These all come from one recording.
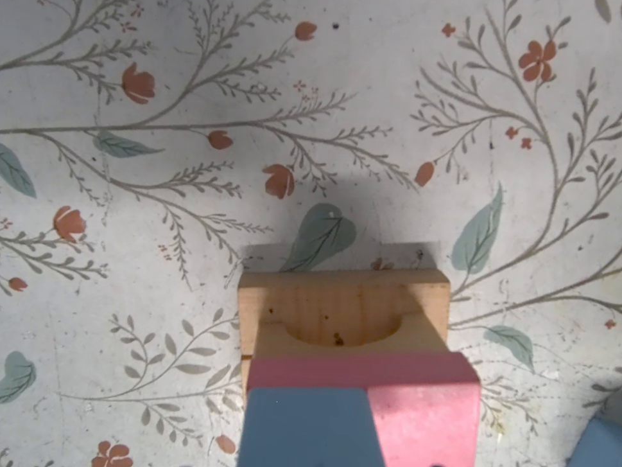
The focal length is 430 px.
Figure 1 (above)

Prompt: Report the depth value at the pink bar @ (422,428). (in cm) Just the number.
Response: 11.2

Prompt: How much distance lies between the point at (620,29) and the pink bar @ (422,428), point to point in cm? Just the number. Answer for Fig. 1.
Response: 14.1

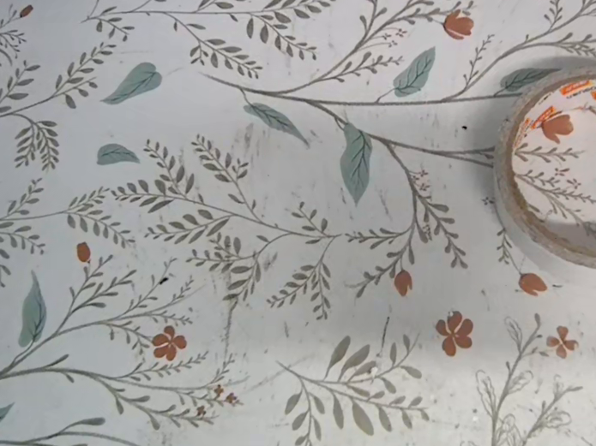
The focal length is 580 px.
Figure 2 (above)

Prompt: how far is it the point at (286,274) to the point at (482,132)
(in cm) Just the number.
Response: 11.2

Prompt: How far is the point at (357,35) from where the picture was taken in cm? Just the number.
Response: 30.6

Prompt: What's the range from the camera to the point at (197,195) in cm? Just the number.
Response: 30.2

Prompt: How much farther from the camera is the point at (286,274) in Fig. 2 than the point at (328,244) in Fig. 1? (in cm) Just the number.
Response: 11.3

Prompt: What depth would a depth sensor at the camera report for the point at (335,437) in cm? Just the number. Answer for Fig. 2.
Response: 24.5

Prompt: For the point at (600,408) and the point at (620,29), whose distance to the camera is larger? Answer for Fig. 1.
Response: point at (600,408)

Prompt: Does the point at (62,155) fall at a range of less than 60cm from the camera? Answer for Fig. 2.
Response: Yep.

